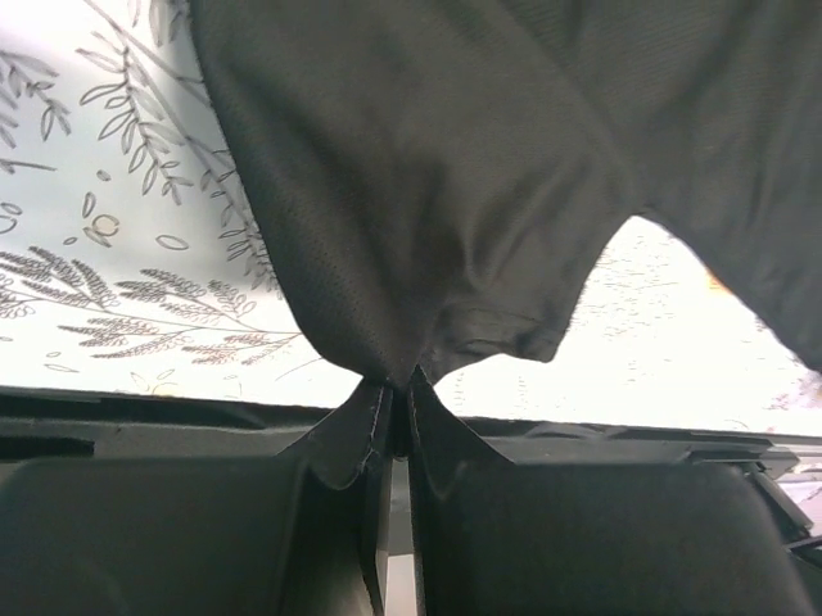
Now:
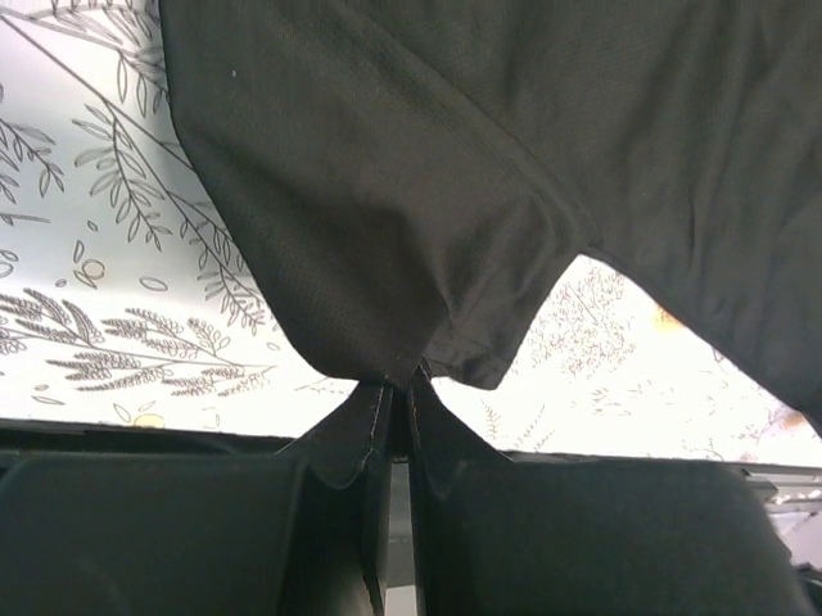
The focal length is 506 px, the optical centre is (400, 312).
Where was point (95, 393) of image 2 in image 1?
[111, 360]
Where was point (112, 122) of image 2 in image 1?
[123, 52]
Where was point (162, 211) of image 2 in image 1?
[181, 159]
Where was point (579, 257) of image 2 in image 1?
[633, 218]
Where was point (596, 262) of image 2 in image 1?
[650, 224]
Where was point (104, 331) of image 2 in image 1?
[119, 294]
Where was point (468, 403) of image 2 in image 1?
[501, 373]
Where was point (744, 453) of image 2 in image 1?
[770, 425]
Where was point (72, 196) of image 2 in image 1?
[79, 141]
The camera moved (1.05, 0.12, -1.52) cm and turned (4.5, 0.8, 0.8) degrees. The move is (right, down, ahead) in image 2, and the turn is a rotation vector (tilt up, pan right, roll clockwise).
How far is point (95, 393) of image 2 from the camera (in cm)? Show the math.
Match in image 1: (111, 360)
Lens distortion: small
With the camera's turn undone = (111, 360) rotated by (-4.5, -0.8, -0.8) degrees = (99, 405)
Parallax in y = 405 − 393 = 12 px
Pixels from centre = 405 − 312 = 93 px
Depth = (focal length × move down − pixels from centre × move ahead) ÷ parallax = (506 × 0.12 − 93 × (-1.52)) ÷ 12 = (60.72 − (-141.36)) ÷ 12 = 202.08 ÷ 12 = 16.8 cm
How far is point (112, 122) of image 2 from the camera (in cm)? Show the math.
Match in image 1: (123, 52)
Lens distortion: small
With the camera's turn undone = (123, 52) rotated by (-4.5, -0.8, -0.8) degrees = (121, 102)
Parallax in y = 102 − 122 = -20 px
Pixels from centre = 102 − 312 = -210 px
Depth = (focal length × move down − pixels from centre × move ahead) ÷ parallax = (506 × 0.12 − (-210) × (-1.52)) ÷ (-20) = (60.72 − 319.2) ÷ (-20) = -258.48 ÷ (-20) = 12.9 cm
